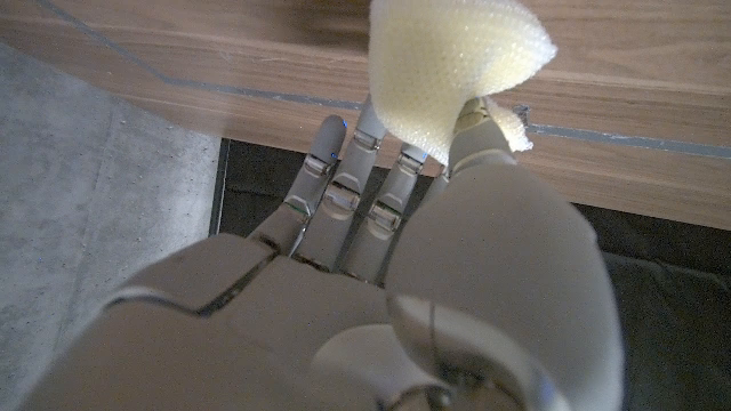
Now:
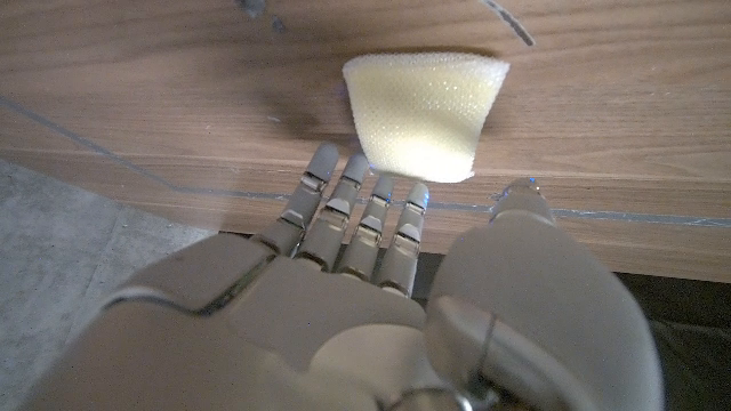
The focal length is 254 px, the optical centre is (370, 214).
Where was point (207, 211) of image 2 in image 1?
[205, 112]
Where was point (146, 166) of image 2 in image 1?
[127, 45]
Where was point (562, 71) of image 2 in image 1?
out of view
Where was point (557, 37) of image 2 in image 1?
out of view
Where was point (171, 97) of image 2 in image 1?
out of view
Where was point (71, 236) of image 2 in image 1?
[68, 127]
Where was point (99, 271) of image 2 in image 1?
[105, 166]
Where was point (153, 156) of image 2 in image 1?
[131, 31]
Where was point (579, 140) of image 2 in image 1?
[645, 26]
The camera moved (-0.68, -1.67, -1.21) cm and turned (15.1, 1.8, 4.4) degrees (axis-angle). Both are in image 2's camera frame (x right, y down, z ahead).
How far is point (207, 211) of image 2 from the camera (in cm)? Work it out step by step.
Match in image 1: (205, 112)
Lens distortion: small, but non-square pixels can throw off triangulation
Estimated depth ~ 47.0 cm
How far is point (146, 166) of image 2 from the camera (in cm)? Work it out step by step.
Match in image 1: (127, 45)
Lens distortion: small, but non-square pixels can throw off triangulation
Estimated depth ~ 29.8 cm
